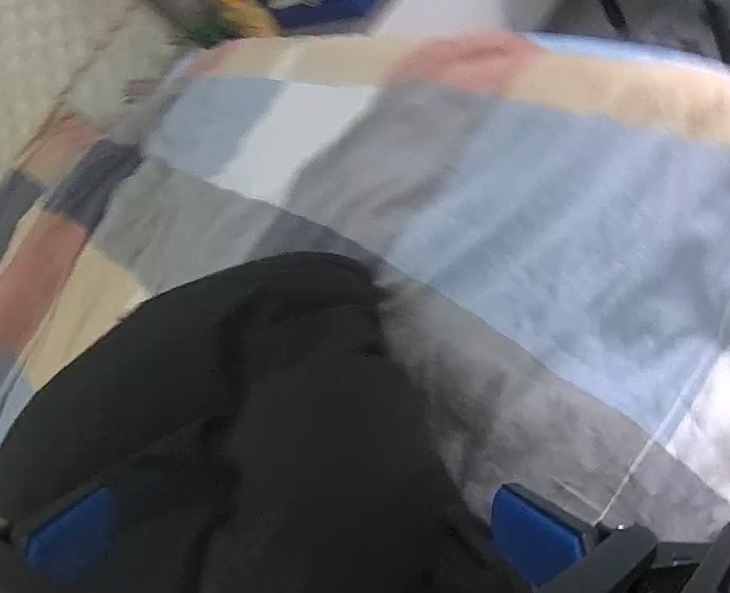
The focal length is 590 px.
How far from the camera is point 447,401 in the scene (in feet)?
1.064

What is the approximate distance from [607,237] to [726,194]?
0.074 m

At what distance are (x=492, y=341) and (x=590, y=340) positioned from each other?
0.190 feet

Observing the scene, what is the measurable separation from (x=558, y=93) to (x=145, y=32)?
1002 mm

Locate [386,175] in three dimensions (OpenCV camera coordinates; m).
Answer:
(0.017, -0.095, 0.457)

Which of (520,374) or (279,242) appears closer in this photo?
(520,374)

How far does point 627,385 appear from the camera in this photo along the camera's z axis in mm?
261

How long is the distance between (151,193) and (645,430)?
69.8 cm

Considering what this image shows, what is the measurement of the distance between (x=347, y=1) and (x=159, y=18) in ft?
1.422

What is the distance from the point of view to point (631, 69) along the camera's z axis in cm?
33.1

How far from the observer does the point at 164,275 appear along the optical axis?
0.643 metres

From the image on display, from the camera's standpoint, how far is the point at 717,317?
235 mm

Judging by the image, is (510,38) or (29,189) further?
(29,189)

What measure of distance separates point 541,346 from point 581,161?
0.380 ft

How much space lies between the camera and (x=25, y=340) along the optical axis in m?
0.798

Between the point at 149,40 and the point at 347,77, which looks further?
the point at 149,40

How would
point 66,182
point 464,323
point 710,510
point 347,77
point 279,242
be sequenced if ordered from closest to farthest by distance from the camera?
point 710,510 → point 464,323 → point 279,242 → point 347,77 → point 66,182

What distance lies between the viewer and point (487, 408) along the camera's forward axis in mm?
303

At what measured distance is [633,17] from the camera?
1063mm

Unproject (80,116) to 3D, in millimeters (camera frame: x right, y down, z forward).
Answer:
(-550, -367, 1028)

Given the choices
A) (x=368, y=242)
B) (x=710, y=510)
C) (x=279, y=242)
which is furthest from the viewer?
(x=279, y=242)

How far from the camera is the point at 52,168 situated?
94.8 centimetres

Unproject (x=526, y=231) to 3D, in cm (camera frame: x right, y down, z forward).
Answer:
(9.6, -3.9, 33.9)
